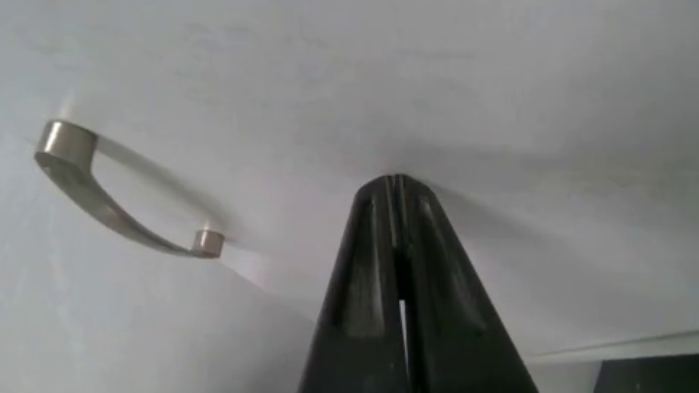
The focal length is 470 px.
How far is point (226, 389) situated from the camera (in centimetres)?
95.0

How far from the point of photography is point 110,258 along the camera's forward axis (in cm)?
107.0

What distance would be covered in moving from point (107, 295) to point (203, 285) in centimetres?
21.6

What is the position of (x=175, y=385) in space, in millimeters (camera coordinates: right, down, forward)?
(-359, 390, 958)

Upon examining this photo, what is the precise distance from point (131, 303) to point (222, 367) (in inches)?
10.00

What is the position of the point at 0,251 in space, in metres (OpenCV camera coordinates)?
(-0.807, 0.128, 1.096)

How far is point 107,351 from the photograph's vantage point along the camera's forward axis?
39.15 inches

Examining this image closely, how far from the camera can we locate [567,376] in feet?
2.713

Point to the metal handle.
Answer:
[71, 146]

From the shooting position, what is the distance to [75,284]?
3.459 ft

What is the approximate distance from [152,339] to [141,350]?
30 millimetres

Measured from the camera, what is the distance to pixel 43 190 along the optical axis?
1141 mm

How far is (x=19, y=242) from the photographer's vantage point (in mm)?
1100

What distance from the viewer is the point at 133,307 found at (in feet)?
3.365
